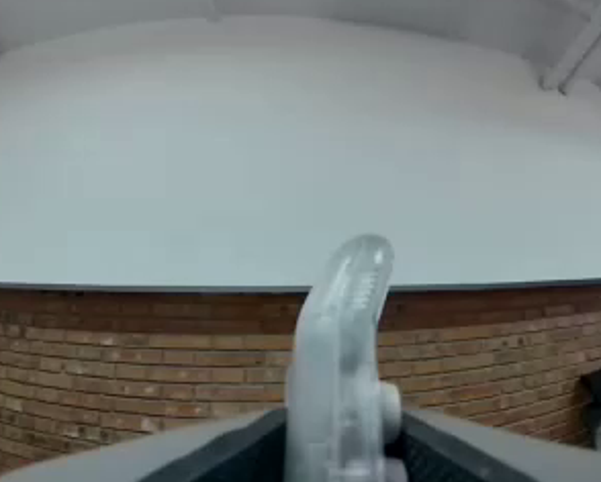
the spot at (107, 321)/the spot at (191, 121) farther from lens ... The spot at (191, 121)
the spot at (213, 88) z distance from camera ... 1.36 meters
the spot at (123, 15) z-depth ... 1.57 meters
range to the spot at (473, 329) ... 1.07 meters
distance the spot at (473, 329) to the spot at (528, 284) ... 0.30 meters
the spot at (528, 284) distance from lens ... 1.05 meters
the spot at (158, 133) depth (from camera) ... 1.23 meters
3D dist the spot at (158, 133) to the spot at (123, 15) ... 1.12 meters
